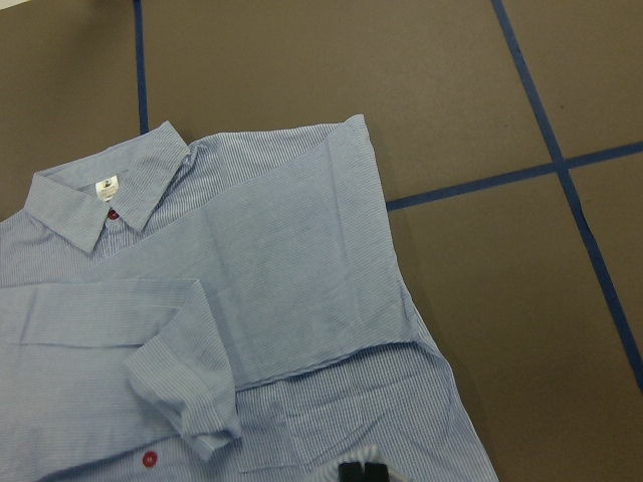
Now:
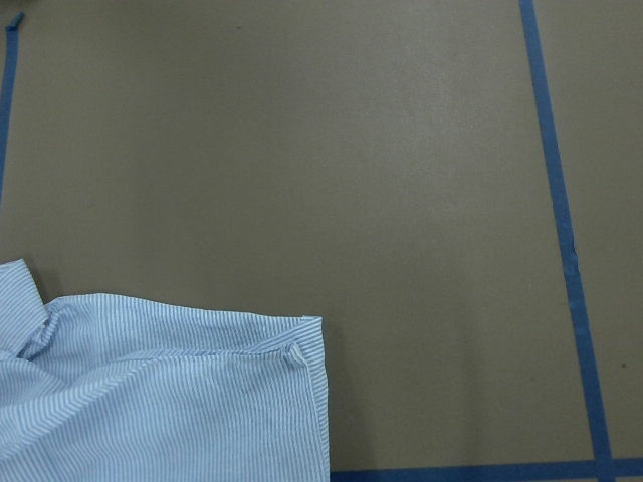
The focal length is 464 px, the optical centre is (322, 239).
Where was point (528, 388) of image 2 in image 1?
[503, 130]
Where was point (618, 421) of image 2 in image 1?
[564, 137]
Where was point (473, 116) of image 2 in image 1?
out of view
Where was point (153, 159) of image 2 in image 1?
[240, 54]
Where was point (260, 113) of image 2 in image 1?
[305, 15]
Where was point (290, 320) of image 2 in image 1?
[344, 120]
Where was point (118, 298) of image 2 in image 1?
[232, 132]
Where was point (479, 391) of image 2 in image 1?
[472, 138]
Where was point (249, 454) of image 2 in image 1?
[331, 198]
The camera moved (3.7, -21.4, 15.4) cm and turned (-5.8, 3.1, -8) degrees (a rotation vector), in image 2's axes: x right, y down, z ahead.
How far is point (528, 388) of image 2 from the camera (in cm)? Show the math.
Match in image 1: (503, 130)
Lens distortion: small
Without the rotation = (503, 130) rotated by (5.8, -3.1, 8) degrees = (496, 107)
Disparity in y = 107 - 388 = -281 px
Pixels from centre = 107 - 239 = -132 px
Depth = (focal length * move down - pixels from centre * move ahead) / disparity = (464 * (-21.4) - (-132) * 15.4) / (-281) = (-9929.6 - (-2032.8)) / (-281) = -7896.8 / (-281) = 28.1 cm
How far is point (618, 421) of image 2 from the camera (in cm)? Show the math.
Match in image 1: (564, 137)
Lens distortion: small
Without the rotation = (564, 137) rotated by (5.8, -3.1, 8) degrees = (553, 123)
Disparity in y = 123 - 421 = -298 px
Pixels from centre = 123 - 239 = -116 px
Depth = (focal length * move down - pixels from centre * move ahead) / disparity = (464 * (-21.4) - (-116) * 15.4) / (-298) = (-9929.6 - (-1786.4)) / (-298) = -8143.2 / (-298) = 27.3 cm
